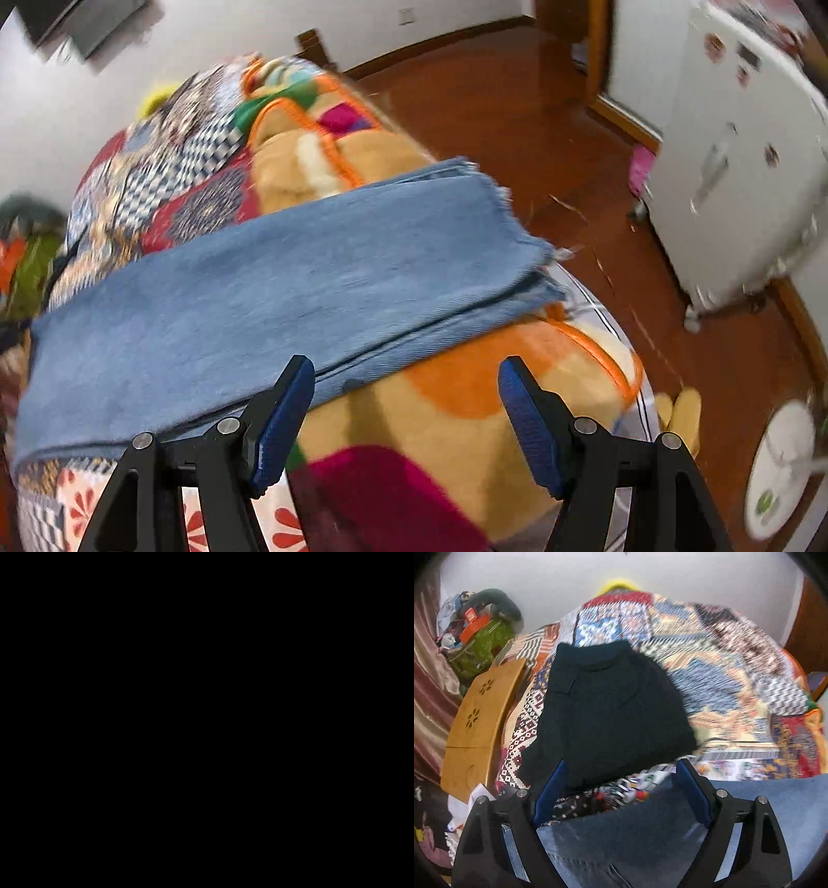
Estimate depth: the folded dark navy garment located at column 608, row 718. In centimetres, please.
It's roughly 21.2 centimeters from the lens.
Let me know the depth of the multicoloured patchwork bedspread located at column 737, row 676. In centimetres, please.
It's roughly 21.5 centimeters from the lens.
Tell me if the point at column 688, row 782 is farther away than the point at column 658, row 690. (yes/no)
no
closer to camera: the point at column 638, row 721 or the point at column 703, row 737?
It's the point at column 703, row 737.
How far off is the point at column 652, row 754 from whoever took this picture, in centimetres?
The depth is 16.4 centimeters.
I need to know which is nearer the camera, the point at column 671, row 787 or the point at column 611, row 767.
the point at column 671, row 787
What's the distance between the multicoloured patchwork bedspread located at column 737, row 676 and the folded dark navy garment located at column 608, row 718, in centimetres?
approx 23.0 centimeters
How much is the distance from the point at column 658, row 690 to the point at column 652, row 754, in centimetres?
Approximately 8.6 centimeters.
